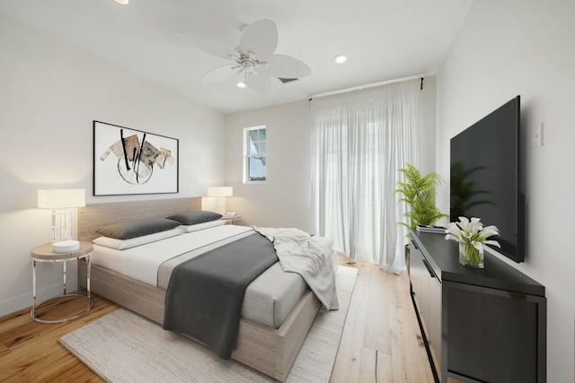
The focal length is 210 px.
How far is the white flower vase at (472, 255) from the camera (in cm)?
128.1
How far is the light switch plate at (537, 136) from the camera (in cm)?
113.0
